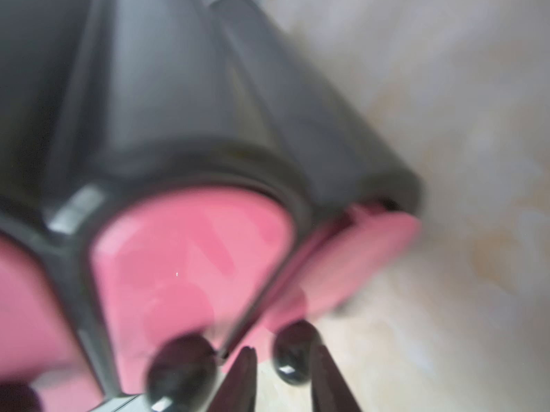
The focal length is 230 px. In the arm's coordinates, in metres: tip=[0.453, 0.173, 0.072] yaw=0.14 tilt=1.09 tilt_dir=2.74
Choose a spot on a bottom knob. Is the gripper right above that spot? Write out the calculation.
Bottom knob: pixel (293, 352)
Where the gripper would land: (373, 319)
Gap right in the picture: about -0.010 m
Gap up in the picture: about -0.010 m
Picture right, in the arm's axes = (cos(yaw), sin(yaw)) = (cos(0.14), sin(0.14)) = (0.990, 0.140)
Picture up, in the arm's axes = (-sin(yaw), cos(yaw)) = (-0.140, 0.990)
Move = gap right * picture right + gap up * picture up = -0.010 * (0.990, 0.140) + (-0.010) * (-0.140, 0.990) = (-0.009, -0.011) m
New position = tip + move = (0.453, 0.173) + (-0.009, -0.011) = (0.444, 0.162) m
Length of the move = sqrt((-0.009)^2 + (-0.011)^2) = 0.014 m
Lined up (within 0.02 m)? 0.014 < 0.02, so yes
